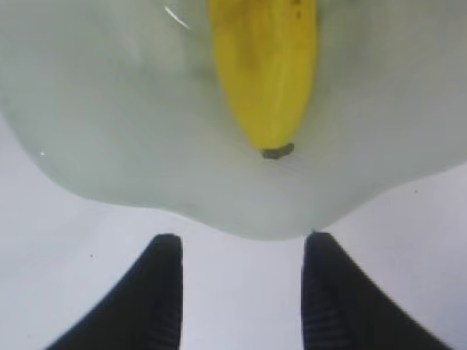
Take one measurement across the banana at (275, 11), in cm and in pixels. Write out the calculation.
Actual size: about 3.7 cm
Endpoints: (210, 22), (314, 6)
Size in pixels = sqrt((314 - 210)^2 + (22 - 6)^2) = 105 px
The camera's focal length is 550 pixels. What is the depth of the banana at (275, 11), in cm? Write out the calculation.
Depth = focal length * actual size / size in pixels = 550 * 3.7 / 105 = 19.4 cm
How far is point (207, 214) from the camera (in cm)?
23.7
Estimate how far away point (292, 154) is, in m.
0.233
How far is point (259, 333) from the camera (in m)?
0.243
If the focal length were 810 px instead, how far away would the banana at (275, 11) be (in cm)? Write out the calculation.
Depth = focal length * actual size / size in pixels = 810 * 3.7 / 105 = 28.5 cm
